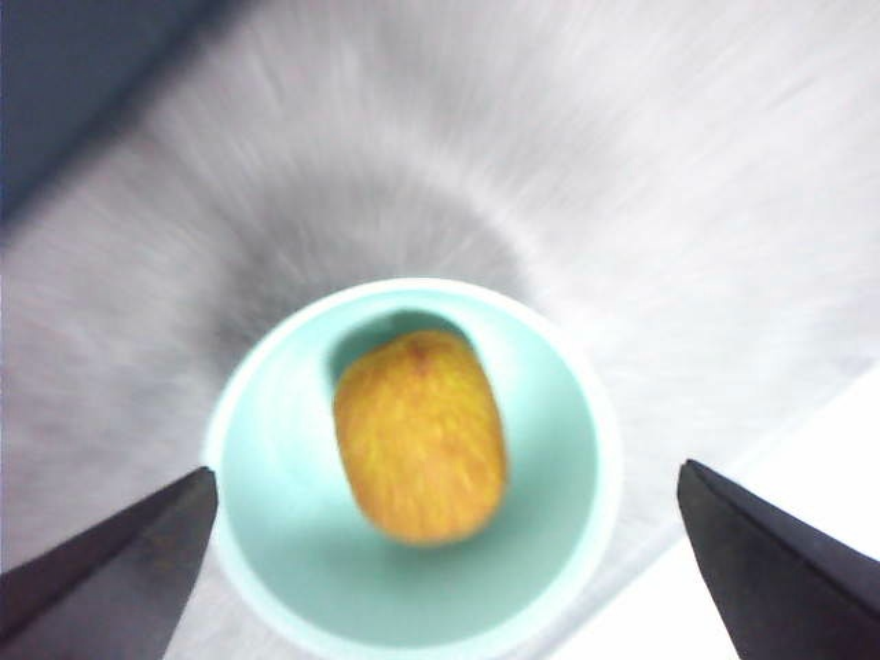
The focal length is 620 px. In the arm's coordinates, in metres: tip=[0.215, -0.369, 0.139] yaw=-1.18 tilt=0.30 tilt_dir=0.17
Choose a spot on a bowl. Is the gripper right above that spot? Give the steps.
Bowl: at (437, 612)
Where the gripper would land: (438, 408)
Offset right in the image ≈ -0.001 m
Offset up in the image ≈ -0.072 m
Image right, in the arm's axes = (cos(yaw), sin(yaw)) = (cos(-1.18), sin(-1.18)) = (0.381, -0.925)
Image up, in the arm's axes = (-sin(yaw), cos(yaw)) = (0.925, 0.381)
Move = offset right · image right + offset up · image up = -0.001 · (0.381, -0.925) + (-0.072) · (0.925, 0.381) = (-0.067, -0.027) m
Target = tip + move = (0.215, -0.369) + (-0.067, -0.027) = (0.148, -0.396) m
Length of the move = √((-0.067)² + (-0.027)²) = 0.072 m
Lined up (within 0.02 m)? 0.072 ≥ 0.02, so no
